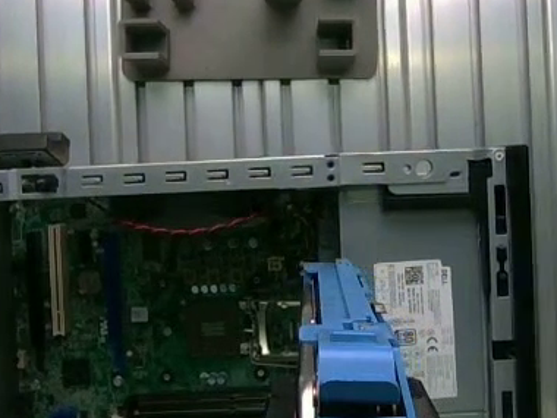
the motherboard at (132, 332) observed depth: 0.47 metres
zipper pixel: no zipper in this image
